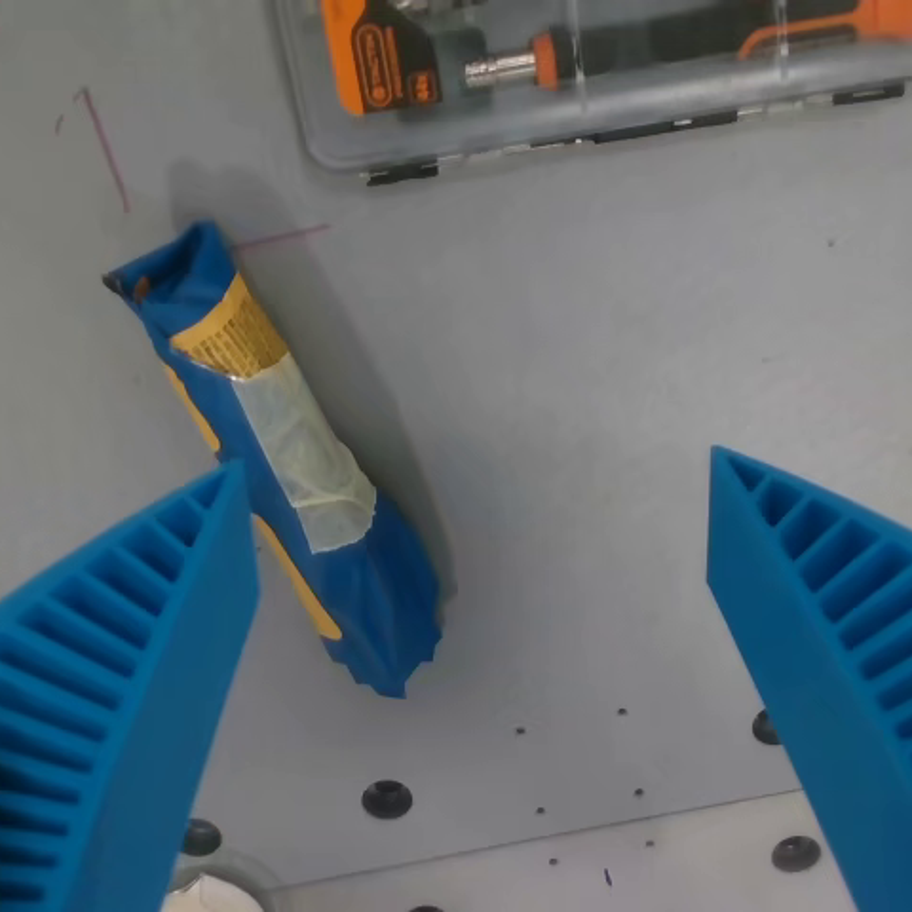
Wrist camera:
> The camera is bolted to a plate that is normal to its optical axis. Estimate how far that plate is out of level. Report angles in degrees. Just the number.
23
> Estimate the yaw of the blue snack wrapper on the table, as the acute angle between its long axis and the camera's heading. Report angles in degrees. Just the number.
22
